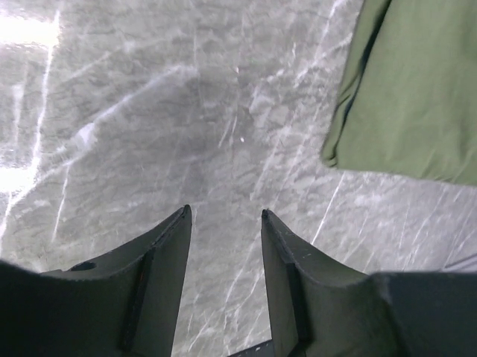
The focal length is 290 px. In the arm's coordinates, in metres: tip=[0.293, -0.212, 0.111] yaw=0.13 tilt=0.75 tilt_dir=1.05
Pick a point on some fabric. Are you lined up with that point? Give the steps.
Fabric: at (405, 119)
Going straight down, the gripper lands at: (170, 168)
Error right in the image ≈ 0.246 m
Error up in the image ≈ 0.033 m
Image right, in the arm's axes = (cos(yaw), sin(yaw)) = (cos(0.13), sin(0.13)) = (0.992, 0.130)
Image up, in the arm's axes = (-sin(yaw), cos(yaw)) = (-0.130, 0.992)
Move = error right × image right + error up × image up = 0.246 × (0.992, 0.130) + 0.033 × (-0.130, 0.992) = (0.240, 0.065) m
Goal = tip + move = (0.293, -0.212) + (0.240, 0.065) = (0.533, -0.147) m
Distance to move = √(0.240² + 0.065²) = 0.249 m
Lined up (within 0.02 m)? 0.249 ≥ 0.02, so no
